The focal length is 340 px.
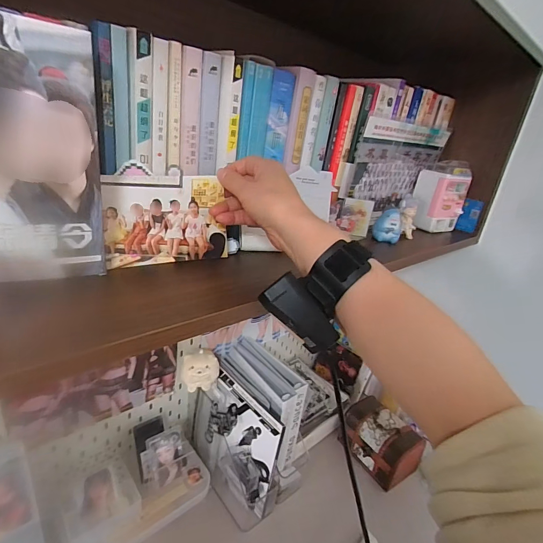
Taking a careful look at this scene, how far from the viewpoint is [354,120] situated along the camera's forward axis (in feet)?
1.59

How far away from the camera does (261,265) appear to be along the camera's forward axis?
407 millimetres

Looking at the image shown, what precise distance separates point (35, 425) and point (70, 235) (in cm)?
37.5

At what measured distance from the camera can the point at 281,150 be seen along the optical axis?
0.44 meters

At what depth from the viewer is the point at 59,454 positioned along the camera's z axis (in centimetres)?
54.6

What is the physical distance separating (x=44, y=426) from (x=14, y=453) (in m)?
0.08

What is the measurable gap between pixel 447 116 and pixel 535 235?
29.9 cm

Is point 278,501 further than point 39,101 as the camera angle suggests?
Yes

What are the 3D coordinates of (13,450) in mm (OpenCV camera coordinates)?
(-329, 229, 434)

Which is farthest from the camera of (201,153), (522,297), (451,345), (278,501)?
(278,501)

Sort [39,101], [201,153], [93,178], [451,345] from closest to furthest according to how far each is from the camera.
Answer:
[451,345] → [39,101] → [93,178] → [201,153]

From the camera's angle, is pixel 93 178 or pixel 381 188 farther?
pixel 381 188

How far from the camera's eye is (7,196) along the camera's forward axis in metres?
0.26

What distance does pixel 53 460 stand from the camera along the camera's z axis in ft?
1.77

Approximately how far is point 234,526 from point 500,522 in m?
0.54

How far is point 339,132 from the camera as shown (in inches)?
19.01

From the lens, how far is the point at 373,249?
0.53 meters

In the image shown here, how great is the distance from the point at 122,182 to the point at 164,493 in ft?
1.71

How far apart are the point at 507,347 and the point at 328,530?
0.43 m

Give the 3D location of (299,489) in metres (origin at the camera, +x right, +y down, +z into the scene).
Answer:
(0.053, 0.411, 0.641)

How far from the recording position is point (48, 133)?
25.5cm

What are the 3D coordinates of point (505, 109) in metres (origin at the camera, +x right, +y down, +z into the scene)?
(0.383, -0.265, 0.558)
